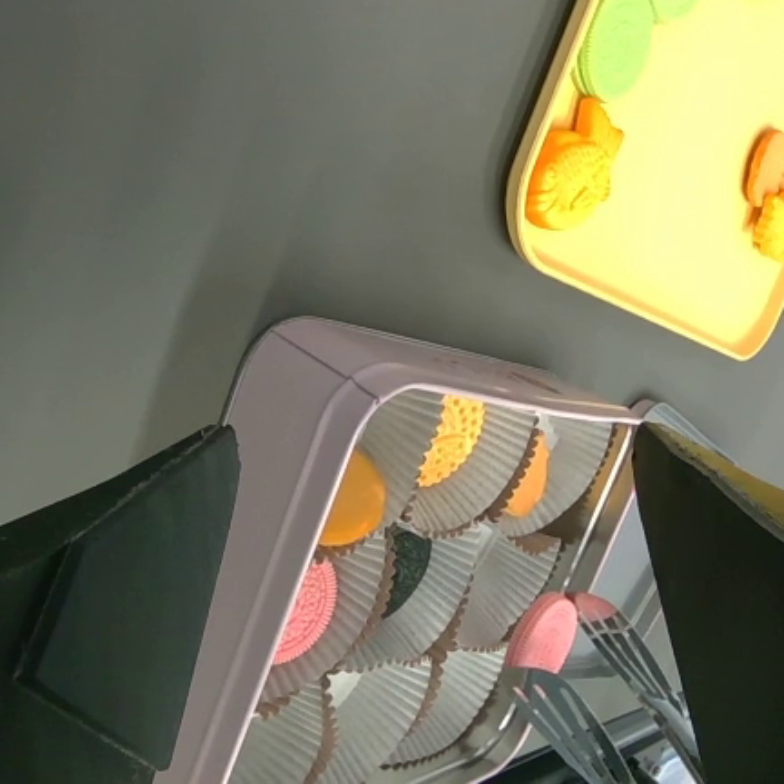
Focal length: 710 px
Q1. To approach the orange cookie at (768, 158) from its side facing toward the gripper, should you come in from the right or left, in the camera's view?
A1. Left.

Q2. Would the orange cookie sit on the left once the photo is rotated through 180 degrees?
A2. Yes.

